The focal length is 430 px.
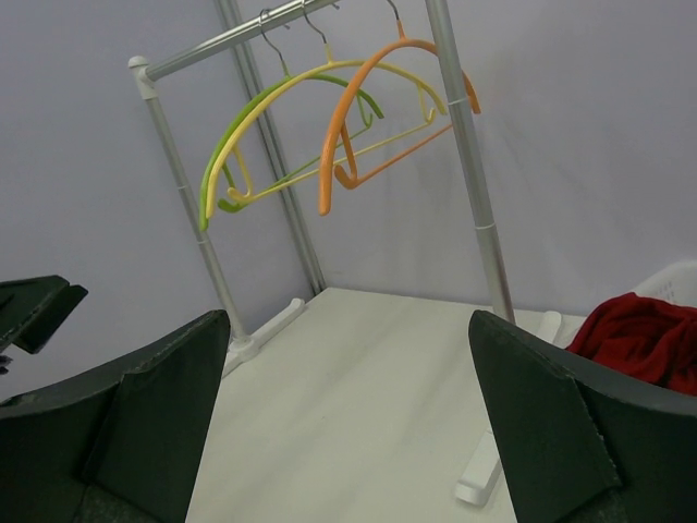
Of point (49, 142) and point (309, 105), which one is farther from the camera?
point (309, 105)

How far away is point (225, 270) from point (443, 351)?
0.487 metres

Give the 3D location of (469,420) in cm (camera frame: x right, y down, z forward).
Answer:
(15.6, 20.4, 56.4)

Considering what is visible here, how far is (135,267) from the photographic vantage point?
775mm

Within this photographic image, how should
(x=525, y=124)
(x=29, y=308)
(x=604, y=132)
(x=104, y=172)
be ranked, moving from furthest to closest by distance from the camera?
(x=104, y=172)
(x=525, y=124)
(x=604, y=132)
(x=29, y=308)

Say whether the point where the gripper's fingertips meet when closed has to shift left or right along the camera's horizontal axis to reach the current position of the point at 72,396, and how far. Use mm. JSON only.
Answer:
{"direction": "left", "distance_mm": 49}

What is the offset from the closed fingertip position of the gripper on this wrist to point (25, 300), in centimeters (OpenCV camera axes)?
(-25.8, 0.8, 18.5)

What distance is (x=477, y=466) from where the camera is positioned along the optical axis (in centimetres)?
47.4

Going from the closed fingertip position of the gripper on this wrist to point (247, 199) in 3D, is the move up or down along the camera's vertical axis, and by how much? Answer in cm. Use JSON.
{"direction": "up", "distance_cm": 9.3}

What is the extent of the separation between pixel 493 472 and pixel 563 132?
0.464m

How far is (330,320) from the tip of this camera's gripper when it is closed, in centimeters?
78.3

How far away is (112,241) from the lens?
743 millimetres

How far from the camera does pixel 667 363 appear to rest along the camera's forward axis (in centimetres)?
38.4

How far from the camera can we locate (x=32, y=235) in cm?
65.5

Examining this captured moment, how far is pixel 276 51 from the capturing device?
2.810ft

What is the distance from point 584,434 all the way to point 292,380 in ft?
2.352

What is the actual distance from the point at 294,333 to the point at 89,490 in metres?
0.847

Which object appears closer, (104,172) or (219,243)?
(104,172)

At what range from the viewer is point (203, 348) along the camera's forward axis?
126 mm

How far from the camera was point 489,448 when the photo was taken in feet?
1.617

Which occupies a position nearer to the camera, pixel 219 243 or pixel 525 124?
pixel 525 124

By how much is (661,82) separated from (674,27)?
0.057m

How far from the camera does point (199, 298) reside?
87.3 cm

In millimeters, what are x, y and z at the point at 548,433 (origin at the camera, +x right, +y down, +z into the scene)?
(43, 37, 93)

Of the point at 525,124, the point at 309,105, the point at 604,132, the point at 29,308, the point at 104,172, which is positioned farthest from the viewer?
the point at 309,105

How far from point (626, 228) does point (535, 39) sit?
0.967ft

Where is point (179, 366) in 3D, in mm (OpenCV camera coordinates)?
(-45, 26, 109)
